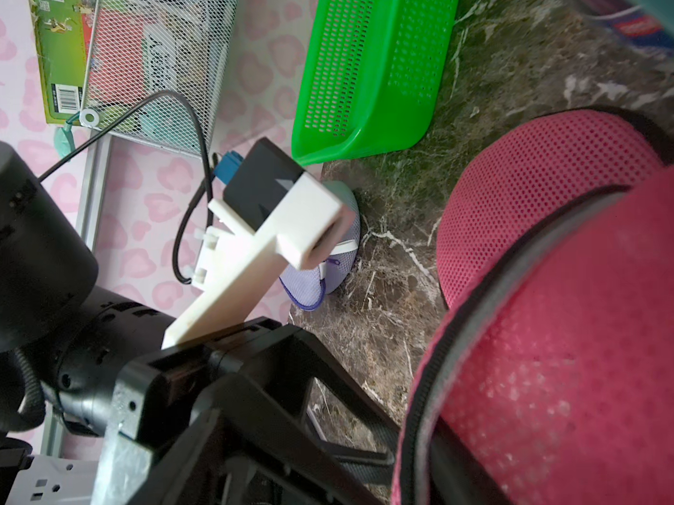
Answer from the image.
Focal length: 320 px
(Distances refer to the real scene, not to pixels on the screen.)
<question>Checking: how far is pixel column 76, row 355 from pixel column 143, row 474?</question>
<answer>67 mm</answer>
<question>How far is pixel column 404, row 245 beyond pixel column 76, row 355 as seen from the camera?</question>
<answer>254 mm</answer>
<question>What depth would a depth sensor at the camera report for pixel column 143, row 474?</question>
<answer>91 mm</answer>
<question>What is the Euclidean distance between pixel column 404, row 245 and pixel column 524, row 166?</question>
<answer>153 mm</answer>
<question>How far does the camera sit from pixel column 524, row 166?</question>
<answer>253 mm</answer>
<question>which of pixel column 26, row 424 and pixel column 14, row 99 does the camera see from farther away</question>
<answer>Pixel column 14, row 99</answer>
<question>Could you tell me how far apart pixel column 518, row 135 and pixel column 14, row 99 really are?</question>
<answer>705 mm</answer>
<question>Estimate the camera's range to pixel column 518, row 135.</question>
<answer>264 mm</answer>
